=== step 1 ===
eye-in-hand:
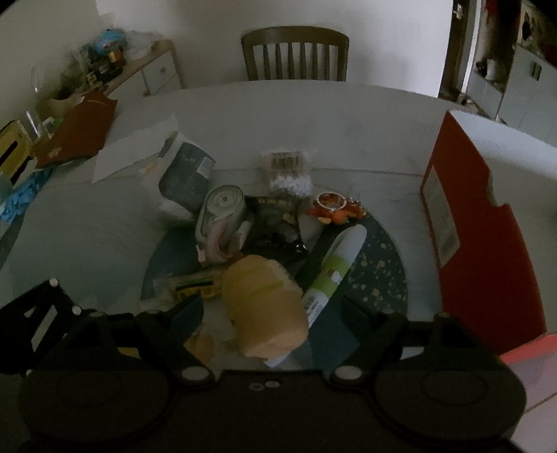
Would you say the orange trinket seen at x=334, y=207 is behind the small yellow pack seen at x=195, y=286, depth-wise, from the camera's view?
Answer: yes
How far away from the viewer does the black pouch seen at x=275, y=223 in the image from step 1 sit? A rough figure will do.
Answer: approximately 9 in
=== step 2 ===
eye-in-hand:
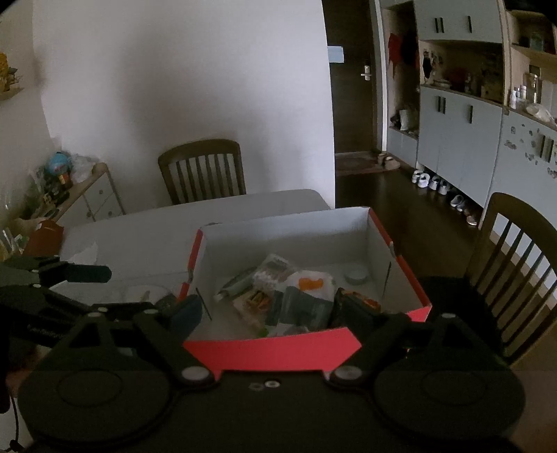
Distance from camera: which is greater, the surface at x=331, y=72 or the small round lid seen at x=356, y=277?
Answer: the surface at x=331, y=72
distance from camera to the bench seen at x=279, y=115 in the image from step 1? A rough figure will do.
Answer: approximately 15 in
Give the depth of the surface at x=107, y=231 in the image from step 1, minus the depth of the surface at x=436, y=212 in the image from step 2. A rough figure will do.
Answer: -62 in
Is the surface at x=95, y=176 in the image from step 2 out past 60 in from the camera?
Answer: no
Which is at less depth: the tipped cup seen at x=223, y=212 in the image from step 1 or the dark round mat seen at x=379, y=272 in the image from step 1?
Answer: the dark round mat
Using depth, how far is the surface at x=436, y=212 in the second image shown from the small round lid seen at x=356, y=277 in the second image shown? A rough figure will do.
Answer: approximately 75 in
